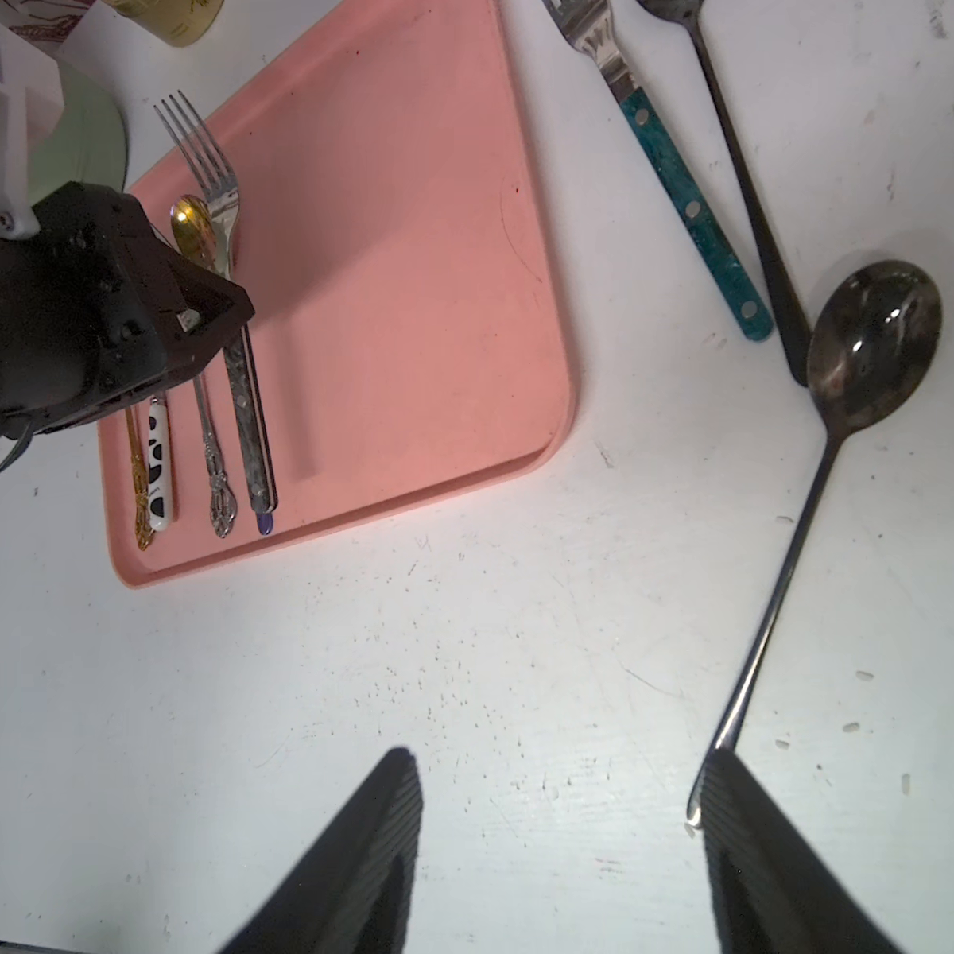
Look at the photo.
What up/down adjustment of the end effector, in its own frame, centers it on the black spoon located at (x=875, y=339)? Up by 45 mm.
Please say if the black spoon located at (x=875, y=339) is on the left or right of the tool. Right.
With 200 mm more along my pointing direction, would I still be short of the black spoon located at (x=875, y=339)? No.
